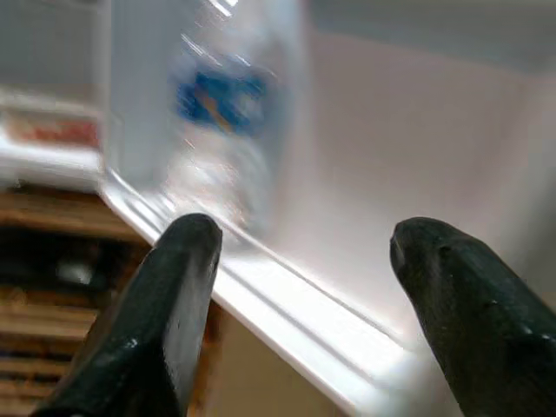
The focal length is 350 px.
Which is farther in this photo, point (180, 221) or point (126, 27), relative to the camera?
point (126, 27)

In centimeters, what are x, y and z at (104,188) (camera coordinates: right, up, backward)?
(-16.2, 1.4, -32.6)

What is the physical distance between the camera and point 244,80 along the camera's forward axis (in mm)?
229

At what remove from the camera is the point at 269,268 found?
10.57 inches

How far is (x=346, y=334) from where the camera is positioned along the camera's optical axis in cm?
22.3

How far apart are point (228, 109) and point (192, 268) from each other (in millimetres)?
176

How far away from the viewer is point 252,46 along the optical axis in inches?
9.27

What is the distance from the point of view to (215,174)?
254 millimetres

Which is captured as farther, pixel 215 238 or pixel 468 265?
pixel 215 238

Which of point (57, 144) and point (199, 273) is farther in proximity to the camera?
point (57, 144)

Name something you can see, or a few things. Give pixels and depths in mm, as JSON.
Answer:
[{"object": "bottle", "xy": [218, 113], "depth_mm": 231}]

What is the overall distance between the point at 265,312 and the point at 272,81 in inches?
6.11

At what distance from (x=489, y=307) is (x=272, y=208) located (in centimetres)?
20.5

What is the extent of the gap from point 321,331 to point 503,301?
7.05 inches

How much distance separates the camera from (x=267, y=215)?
10.36 inches

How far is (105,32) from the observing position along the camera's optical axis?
272mm

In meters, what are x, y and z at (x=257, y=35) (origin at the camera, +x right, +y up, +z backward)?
(-0.014, 0.113, -0.234)

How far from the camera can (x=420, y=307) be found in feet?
0.284
